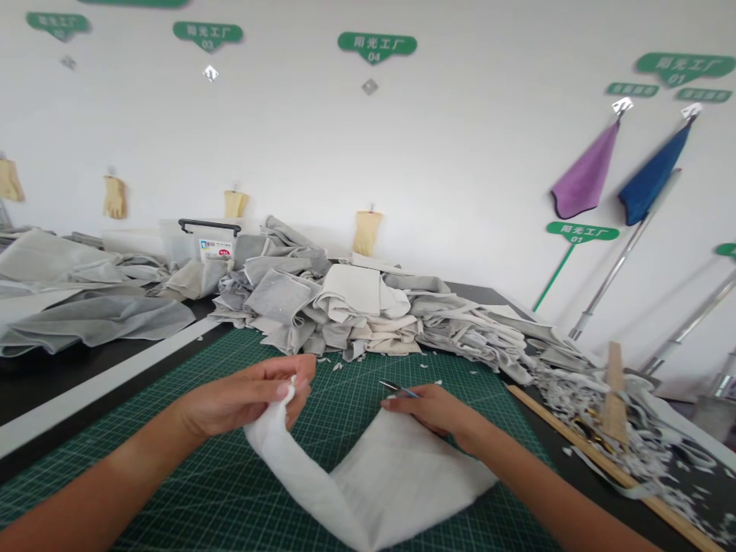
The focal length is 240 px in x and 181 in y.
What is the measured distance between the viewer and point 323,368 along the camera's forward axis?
0.47 m

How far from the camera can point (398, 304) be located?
0.61 m

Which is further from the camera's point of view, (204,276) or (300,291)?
(204,276)

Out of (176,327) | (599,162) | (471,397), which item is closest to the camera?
(471,397)

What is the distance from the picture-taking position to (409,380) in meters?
0.47

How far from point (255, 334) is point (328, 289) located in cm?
22.7

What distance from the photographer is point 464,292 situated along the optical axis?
4.200ft

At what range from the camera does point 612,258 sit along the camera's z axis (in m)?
1.26

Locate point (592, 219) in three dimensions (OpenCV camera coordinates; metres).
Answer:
(1.054, -0.357, 1.141)

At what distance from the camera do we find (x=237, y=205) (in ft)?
4.28

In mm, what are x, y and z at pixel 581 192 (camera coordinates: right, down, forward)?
(940, -489, 1067)

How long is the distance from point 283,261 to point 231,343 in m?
0.29

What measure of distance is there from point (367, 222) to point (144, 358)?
42.72 inches

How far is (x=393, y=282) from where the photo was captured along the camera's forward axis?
2.265 feet

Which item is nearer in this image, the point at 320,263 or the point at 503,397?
the point at 503,397

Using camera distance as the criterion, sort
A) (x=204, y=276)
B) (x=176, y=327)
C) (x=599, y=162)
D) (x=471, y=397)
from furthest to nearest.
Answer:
(x=599, y=162)
(x=204, y=276)
(x=176, y=327)
(x=471, y=397)

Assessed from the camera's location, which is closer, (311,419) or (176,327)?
(311,419)

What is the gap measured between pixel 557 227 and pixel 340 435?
1437 millimetres

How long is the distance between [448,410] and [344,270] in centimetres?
44.5

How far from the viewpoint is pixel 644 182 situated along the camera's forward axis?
1032mm

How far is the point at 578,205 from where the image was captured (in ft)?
3.55

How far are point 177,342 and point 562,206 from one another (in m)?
1.57

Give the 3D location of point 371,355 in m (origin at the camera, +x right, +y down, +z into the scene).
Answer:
(0.007, 0.236, 0.530)
